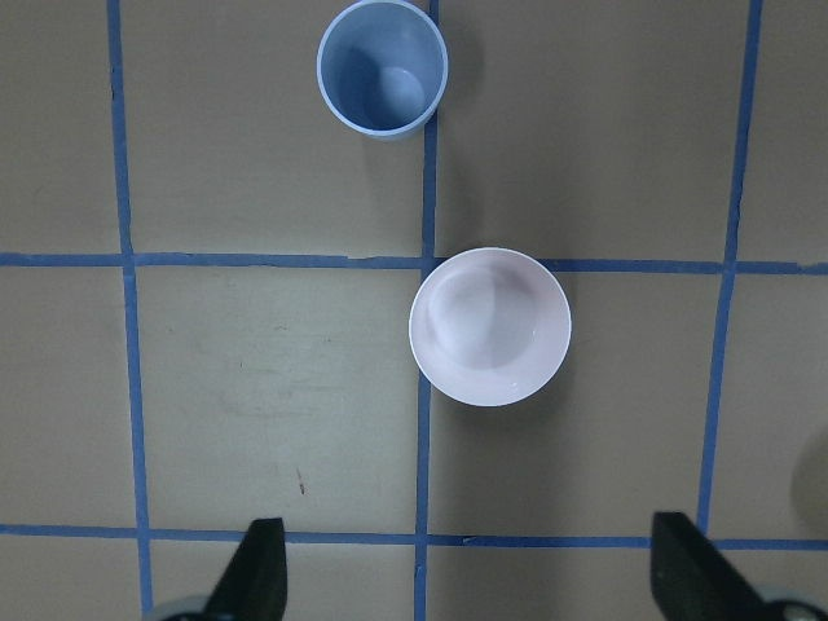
18cm of clearance, enough for the pale pink bowl at pixel (x=489, y=326)? True or false?
=> true
Can you tell how far the pale pink bowl at pixel (x=489, y=326) is from the camera, in cm?
=> 48.5cm
